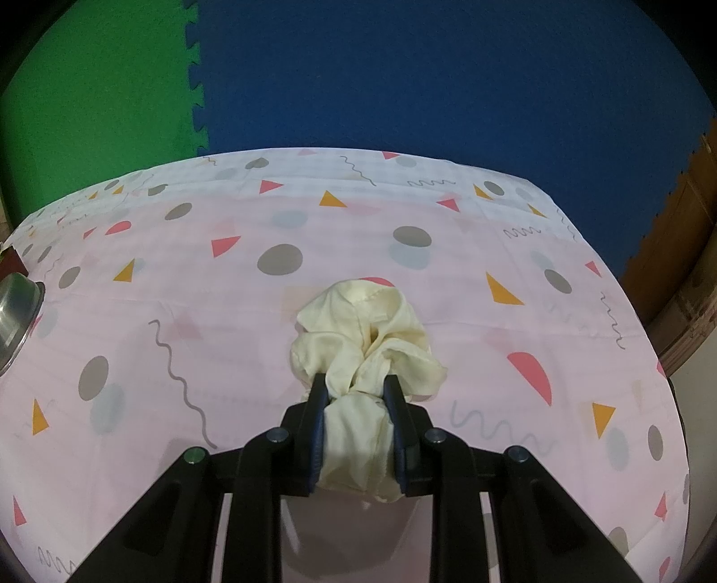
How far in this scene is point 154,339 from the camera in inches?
5.25

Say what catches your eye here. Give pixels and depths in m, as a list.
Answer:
- cream cloth (363, 332): 0.126 m
- pink cloth (178, 322): 0.144 m

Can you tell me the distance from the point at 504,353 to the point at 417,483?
0.366ft

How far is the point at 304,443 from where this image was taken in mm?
75

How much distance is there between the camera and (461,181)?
1.017 ft

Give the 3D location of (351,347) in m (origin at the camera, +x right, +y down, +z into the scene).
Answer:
(-0.001, 0.016, 0.120)

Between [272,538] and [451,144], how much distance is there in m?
0.446

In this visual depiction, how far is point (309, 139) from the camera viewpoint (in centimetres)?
33.6

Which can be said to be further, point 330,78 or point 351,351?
point 330,78

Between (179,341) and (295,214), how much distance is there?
143 millimetres

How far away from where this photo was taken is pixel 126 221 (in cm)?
22.0

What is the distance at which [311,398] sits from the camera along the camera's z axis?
9.8 centimetres

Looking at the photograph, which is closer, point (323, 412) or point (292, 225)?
point (323, 412)

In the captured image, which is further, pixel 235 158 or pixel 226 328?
pixel 235 158

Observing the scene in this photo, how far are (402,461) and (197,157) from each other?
1.487 feet

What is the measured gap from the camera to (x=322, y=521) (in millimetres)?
88

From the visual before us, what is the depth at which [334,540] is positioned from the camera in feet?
0.270

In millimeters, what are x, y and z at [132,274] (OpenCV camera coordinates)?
(-175, -28, 166)
